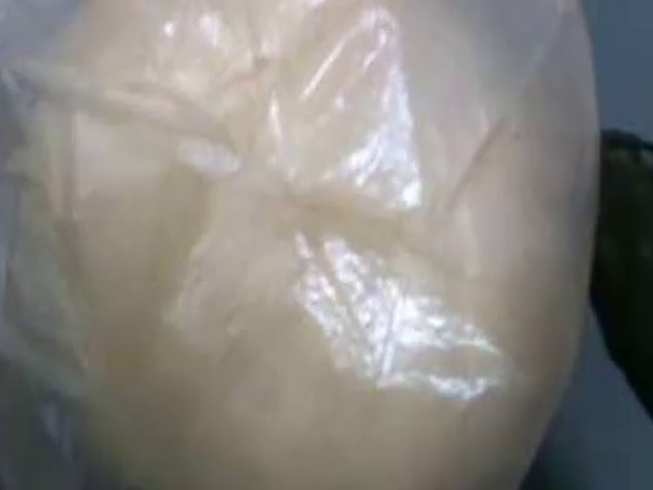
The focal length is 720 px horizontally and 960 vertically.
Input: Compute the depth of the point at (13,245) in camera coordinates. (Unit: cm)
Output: 8.3
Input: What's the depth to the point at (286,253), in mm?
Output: 80
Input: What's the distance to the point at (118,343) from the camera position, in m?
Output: 0.081
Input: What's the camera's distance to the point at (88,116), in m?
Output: 0.080
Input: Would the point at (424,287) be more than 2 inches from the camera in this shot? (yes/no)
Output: yes
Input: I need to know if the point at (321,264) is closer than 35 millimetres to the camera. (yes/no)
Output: no
